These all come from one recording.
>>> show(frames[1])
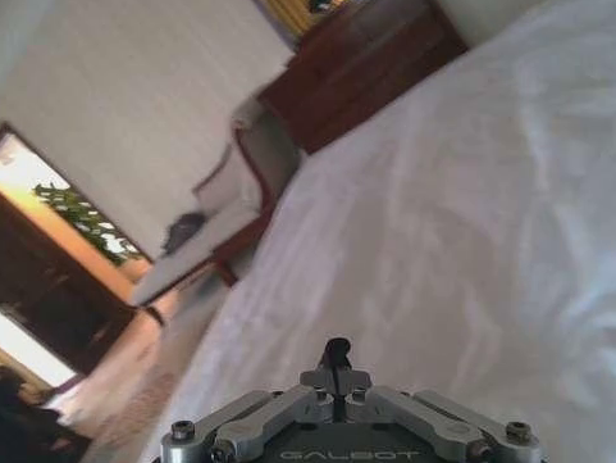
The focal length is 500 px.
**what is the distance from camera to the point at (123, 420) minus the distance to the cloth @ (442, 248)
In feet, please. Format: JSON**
{"answer_ft": 7.6}

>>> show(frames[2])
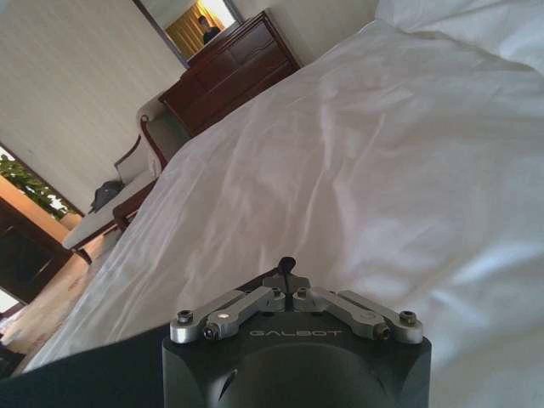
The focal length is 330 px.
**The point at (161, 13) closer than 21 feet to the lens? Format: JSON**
{"answer": true}

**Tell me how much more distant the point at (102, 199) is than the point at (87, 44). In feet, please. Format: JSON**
{"answer_ft": 1.8}

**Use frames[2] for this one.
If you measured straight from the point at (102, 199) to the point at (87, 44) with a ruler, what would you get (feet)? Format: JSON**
{"answer_ft": 5.1}

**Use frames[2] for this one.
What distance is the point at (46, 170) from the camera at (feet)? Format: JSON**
{"answer_ft": 12.8}

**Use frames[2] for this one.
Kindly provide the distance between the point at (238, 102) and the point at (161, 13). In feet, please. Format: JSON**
{"answer_ft": 3.9}

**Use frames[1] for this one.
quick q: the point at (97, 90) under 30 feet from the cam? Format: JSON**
{"answer": true}

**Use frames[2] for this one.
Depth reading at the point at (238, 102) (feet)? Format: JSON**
{"answer_ft": 9.4}

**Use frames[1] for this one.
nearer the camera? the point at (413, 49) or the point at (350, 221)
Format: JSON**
{"answer": "point at (350, 221)"}

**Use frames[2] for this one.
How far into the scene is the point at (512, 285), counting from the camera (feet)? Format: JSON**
{"answer_ft": 0.8}

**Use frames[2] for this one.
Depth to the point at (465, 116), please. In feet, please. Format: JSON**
{"answer_ft": 1.3}

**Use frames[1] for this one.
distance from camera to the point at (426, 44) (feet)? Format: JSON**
{"answer_ft": 9.2}

